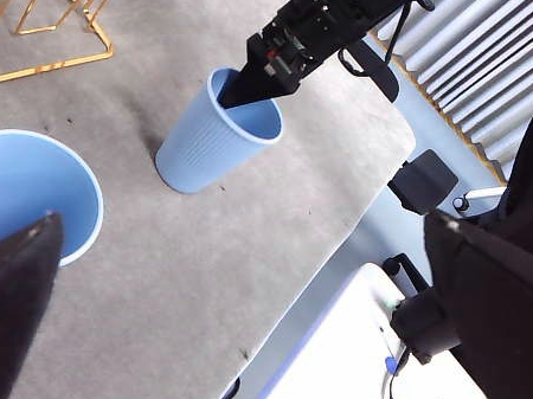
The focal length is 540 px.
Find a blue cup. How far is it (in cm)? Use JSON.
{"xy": [213, 137], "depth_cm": 44.8}
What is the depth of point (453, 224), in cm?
12.0
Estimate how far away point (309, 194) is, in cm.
63.9
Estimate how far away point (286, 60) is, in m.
0.43
